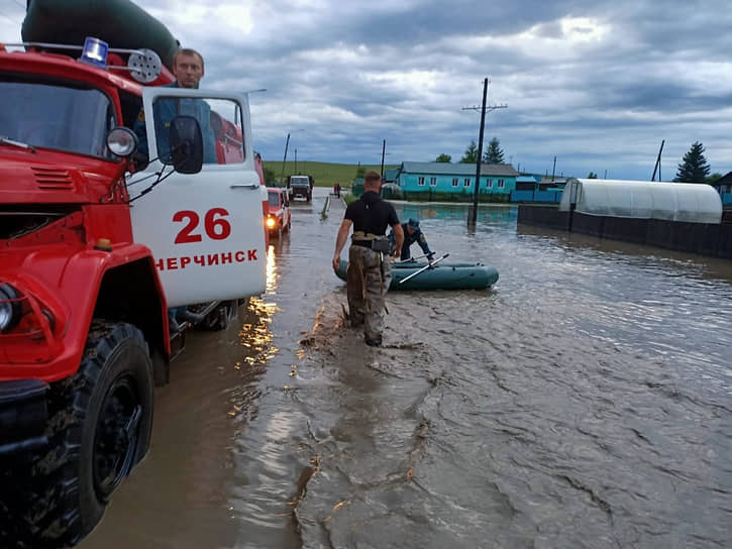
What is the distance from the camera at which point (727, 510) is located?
10.9 feet

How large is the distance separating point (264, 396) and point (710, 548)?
3487 millimetres

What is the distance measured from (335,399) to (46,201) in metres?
2.95

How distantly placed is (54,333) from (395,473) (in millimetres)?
2270

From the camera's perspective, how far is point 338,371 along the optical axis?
5613 mm

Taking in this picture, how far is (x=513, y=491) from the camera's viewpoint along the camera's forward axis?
3.42 meters

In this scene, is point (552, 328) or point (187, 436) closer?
point (187, 436)

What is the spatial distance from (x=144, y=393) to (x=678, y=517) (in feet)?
10.9

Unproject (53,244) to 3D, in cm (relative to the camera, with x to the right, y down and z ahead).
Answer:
(-168, -16, 285)

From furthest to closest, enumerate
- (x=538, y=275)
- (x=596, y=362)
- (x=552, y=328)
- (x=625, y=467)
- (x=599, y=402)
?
(x=538, y=275)
(x=552, y=328)
(x=596, y=362)
(x=599, y=402)
(x=625, y=467)

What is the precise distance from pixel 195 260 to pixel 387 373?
2.41 meters

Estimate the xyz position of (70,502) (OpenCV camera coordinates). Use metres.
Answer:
(-1.30, 1.00, 2.33)

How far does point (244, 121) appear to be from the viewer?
173 inches

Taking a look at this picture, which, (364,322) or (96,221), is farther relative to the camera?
(364,322)

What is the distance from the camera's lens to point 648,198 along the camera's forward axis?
29.8m

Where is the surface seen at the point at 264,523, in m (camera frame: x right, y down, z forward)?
(-0.58, 1.42, 3.02)

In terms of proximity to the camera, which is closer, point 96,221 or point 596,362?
point 96,221

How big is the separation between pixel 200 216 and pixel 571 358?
460cm

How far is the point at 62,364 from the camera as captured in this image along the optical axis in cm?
225

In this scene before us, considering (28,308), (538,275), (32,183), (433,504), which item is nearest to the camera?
(28,308)

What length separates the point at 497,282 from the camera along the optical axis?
458 inches

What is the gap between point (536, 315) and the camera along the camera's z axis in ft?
28.3

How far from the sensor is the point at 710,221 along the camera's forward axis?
2919 centimetres
